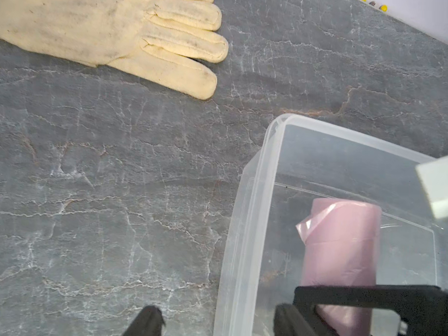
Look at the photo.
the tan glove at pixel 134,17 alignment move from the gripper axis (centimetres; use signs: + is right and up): -8, 11
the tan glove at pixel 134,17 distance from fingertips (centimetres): 26
